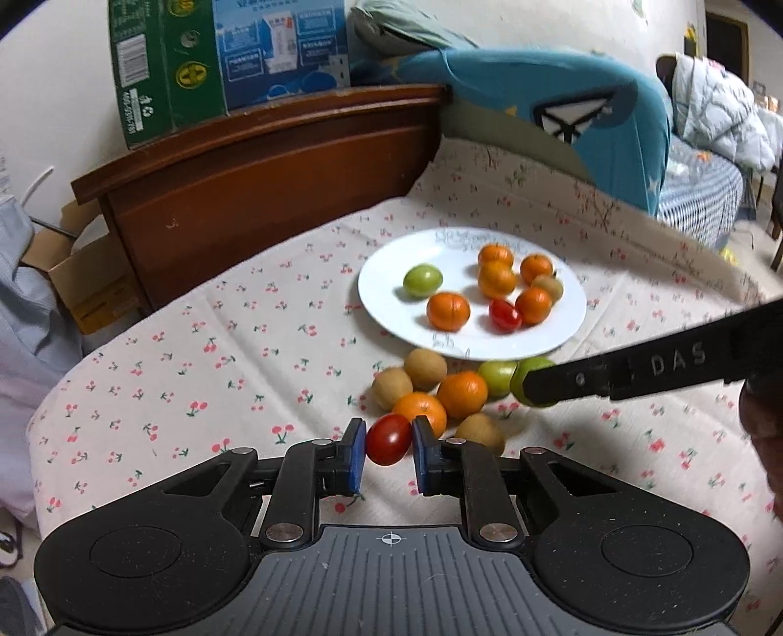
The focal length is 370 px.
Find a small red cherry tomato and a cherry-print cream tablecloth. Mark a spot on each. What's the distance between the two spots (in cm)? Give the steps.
Small red cherry tomato: at (388, 439), depth ≈ 14.2 cm
Cherry-print cream tablecloth: at (196, 372), depth ≈ 26.1 cm
Gap across the image ≈ 15.5 cm
Depth gap = 26.1 − 14.2 = 11.9 cm
Total distance = √(gap across the image² + depth gap²) = √(15.5² + 11.9²) = 19.5 cm
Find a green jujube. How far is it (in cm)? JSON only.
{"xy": [497, 378], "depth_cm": 22.6}
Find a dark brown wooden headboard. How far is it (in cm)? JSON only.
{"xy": [274, 162], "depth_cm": 37.4}
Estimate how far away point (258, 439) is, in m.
0.218
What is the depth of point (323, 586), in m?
0.047
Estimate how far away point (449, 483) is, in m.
0.101
